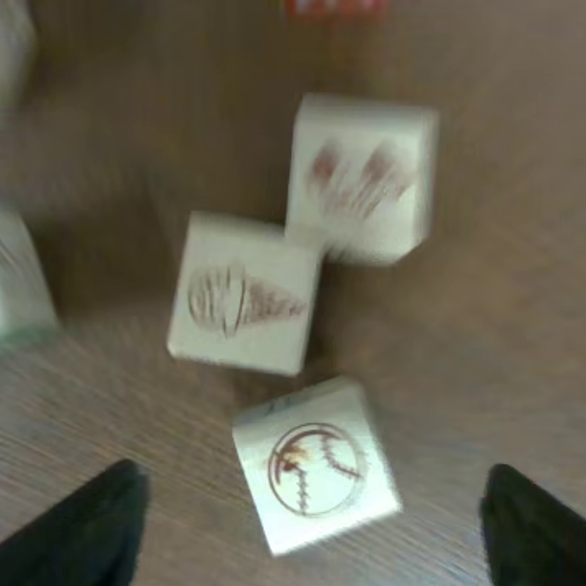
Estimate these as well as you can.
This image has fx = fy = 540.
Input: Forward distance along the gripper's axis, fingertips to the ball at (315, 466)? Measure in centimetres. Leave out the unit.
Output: 1.9
